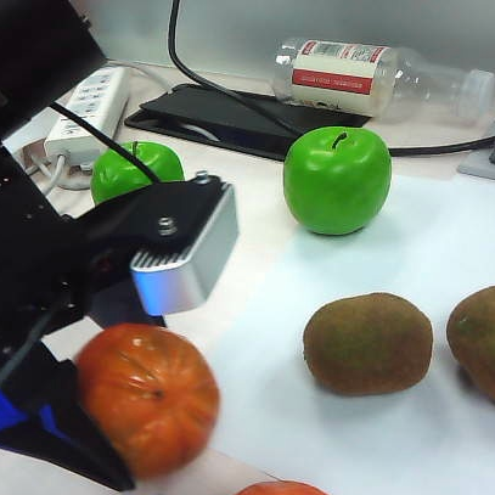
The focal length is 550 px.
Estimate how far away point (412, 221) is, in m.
0.431
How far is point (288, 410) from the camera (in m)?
0.328
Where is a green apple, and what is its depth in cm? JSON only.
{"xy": [337, 167], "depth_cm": 39.0}
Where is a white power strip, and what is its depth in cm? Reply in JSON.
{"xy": [99, 97], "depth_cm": 63.2}
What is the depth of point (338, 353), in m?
0.300
